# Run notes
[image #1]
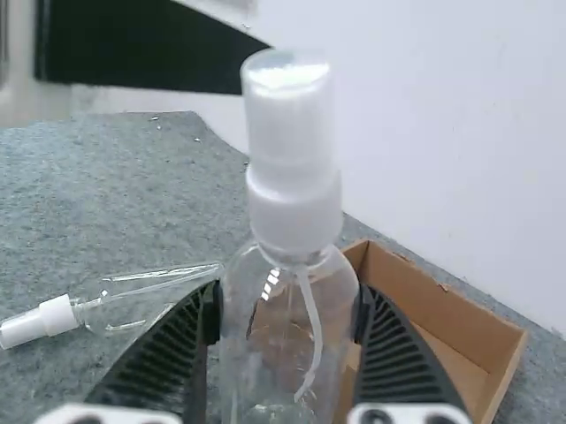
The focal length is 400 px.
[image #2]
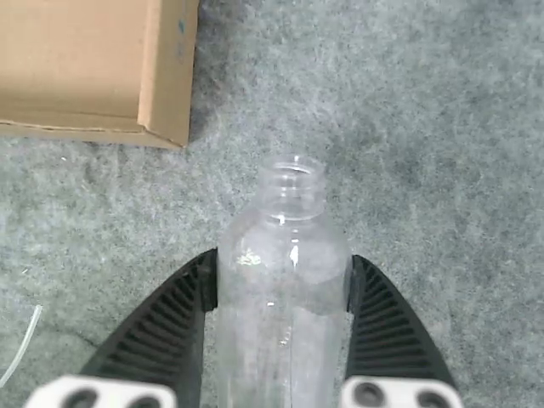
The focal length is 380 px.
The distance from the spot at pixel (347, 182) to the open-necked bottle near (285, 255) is eight centimetres.
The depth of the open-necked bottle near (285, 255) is thirteen centimetres.
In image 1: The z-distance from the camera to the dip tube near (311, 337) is twelve centimetres.
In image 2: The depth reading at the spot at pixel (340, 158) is nineteen centimetres.
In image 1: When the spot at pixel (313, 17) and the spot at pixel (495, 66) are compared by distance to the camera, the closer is the spot at pixel (495, 66).
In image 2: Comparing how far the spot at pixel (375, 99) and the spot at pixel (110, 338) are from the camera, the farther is the spot at pixel (375, 99).
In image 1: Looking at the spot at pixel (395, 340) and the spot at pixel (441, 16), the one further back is the spot at pixel (441, 16).
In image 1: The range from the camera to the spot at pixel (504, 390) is twenty-five centimetres.
